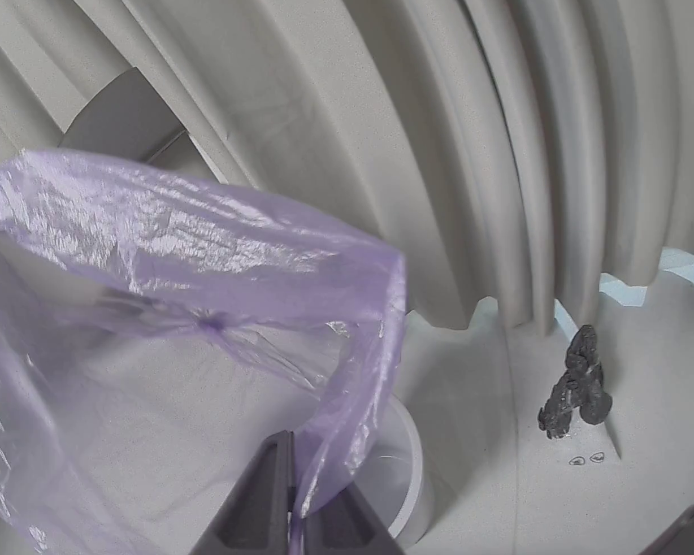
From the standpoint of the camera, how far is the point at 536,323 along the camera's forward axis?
508 mm

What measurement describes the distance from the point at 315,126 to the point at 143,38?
1.143ft

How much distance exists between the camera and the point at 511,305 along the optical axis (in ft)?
1.66

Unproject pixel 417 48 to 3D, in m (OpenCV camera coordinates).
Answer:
(0.100, -0.285, 0.316)

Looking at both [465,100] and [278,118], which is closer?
[465,100]

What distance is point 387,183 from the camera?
441 mm

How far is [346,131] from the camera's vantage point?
0.42 metres

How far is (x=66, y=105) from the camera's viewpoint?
44.4cm

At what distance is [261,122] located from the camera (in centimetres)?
38.5

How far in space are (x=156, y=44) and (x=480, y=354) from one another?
2.439 ft

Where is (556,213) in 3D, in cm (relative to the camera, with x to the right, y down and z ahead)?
(32.5, -9.7, 40.9)

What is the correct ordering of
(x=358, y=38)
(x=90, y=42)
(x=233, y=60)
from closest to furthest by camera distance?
(x=358, y=38)
(x=233, y=60)
(x=90, y=42)

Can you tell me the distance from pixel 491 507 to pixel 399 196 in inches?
19.27

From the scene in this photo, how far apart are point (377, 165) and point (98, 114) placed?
0.62 meters

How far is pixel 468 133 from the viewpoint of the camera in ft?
1.11

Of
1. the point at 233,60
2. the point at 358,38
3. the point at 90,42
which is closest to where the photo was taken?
the point at 358,38

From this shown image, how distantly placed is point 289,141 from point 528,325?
21.91 inches

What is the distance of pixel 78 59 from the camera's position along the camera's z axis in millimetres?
393

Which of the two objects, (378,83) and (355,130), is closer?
(378,83)

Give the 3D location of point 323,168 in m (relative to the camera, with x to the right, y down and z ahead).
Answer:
(-0.034, -0.175, 0.458)

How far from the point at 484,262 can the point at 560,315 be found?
18.6cm

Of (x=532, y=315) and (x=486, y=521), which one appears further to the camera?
(x=532, y=315)

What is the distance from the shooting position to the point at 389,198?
0.46 m
